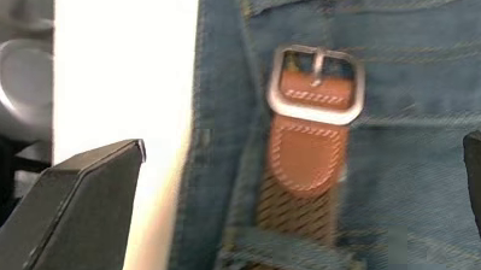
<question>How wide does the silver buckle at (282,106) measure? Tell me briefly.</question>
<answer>Best guess: 38 mm.</answer>
